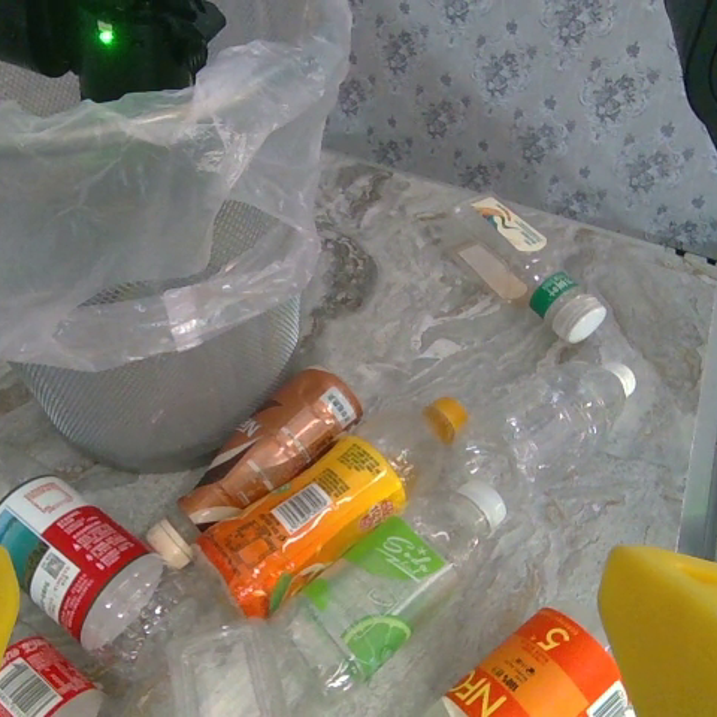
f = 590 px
Next, the distance between the orange-yellow bottle @ (266, 551) and the brown bottle @ (293, 429). Answer: 8.5 cm
Give your best guess for how wide the orange-yellow bottle @ (266, 551) is. Answer: 5.3 cm
I'm trying to tell which is farther from the camera, the orange-yellow bottle @ (266, 551) or the brown bottle @ (293, 429). Answer: the brown bottle
